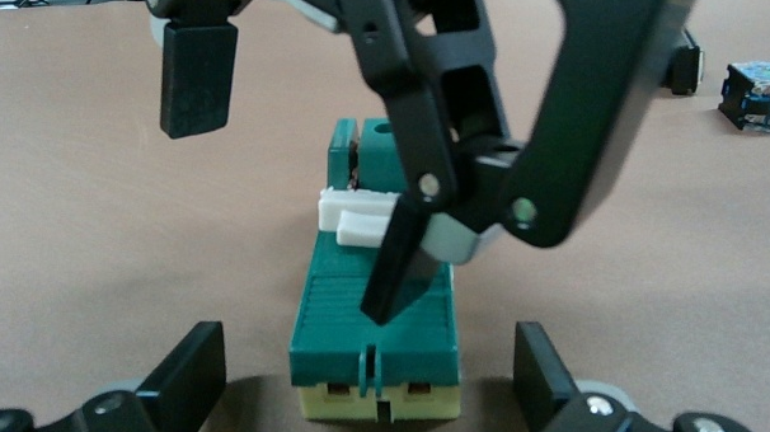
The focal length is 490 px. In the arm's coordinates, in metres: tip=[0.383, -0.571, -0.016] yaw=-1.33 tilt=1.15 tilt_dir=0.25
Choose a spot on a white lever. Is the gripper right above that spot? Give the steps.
White lever: pixel (355, 214)
Where the gripper would land: (369, 350)
Offset right in the image ≈ -0.001 m
Offset up in the image ≈ 0.005 m
Image right, in the arm's axes = (cos(yaw), sin(yaw)) = (cos(-1.33), sin(-1.33)) = (0.238, -0.971)
Image up, in the arm's axes = (-sin(yaw), cos(yaw)) = (0.971, 0.238)
Move = offset right × image right + offset up × image up = -0.001 × (0.238, -0.971) + 0.005 × (0.971, 0.238) = (0.005, 0.002) m
New position = tip + move = (0.383, -0.571) + (0.005, 0.002) = (0.388, -0.569) m
Length of the move = √(0.005² + 0.002²) = 0.005 m
Lined up (within 0.02 m)? 0.005 < 0.02, so yes
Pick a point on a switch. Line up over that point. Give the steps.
Switch: pixel (339, 314)
Where the gripper would land: (369, 350)
Offset right in the image ≈ -0.005 m
Offset up in the image ≈ -0.018 m, after correcting for the viewing angle (in raw pixels, the point is above the landing spot)
Image right, in the arm's axes = (cos(yaw), sin(yaw)) = (cos(-1.33), sin(-1.33)) = (0.238, -0.971)
Image up, in the arm's axes = (-sin(yaw), cos(yaw)) = (0.971, 0.238)
Move = offset right × image right + offset up × image up = -0.005 × (0.238, -0.971) + (-0.018) × (0.971, 0.238) = (-0.019, 0.001) m
New position = tip + move = (0.383, -0.571) + (-0.019, 0.001) = (0.364, -0.570) m
Length of the move = √((-0.019)² + 0.001²) = 0.019 m
Lined up already (within 0.02 m)? 0.019 < 0.02, so yes
